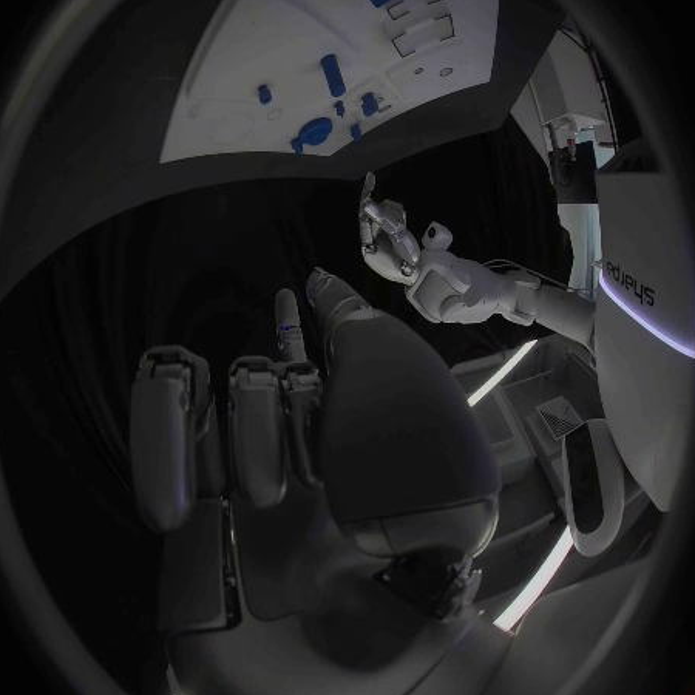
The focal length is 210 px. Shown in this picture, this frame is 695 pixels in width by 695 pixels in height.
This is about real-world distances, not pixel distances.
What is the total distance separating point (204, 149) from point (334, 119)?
0.724 feet

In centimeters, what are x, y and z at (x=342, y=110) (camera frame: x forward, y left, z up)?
(23.6, 0.4, 28.8)

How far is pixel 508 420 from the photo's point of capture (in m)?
2.02

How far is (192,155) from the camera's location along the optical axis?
0.607 feet

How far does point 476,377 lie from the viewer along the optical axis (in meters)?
2.73

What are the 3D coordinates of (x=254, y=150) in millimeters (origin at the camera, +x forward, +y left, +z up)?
(267, 155, 268)

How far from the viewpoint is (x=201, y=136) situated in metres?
0.17

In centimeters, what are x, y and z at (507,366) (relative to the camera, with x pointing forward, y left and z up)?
(165.8, -153.1, -15.4)

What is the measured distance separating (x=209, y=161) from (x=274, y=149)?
4.76 inches

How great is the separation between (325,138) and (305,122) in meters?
0.05

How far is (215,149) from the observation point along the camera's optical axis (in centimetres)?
20.6

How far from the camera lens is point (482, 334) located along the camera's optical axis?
1.18 meters

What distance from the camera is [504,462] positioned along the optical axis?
1777mm

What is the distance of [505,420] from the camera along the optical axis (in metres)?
2.04

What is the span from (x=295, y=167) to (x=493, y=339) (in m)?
1.38

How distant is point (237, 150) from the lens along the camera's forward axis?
0.24 meters
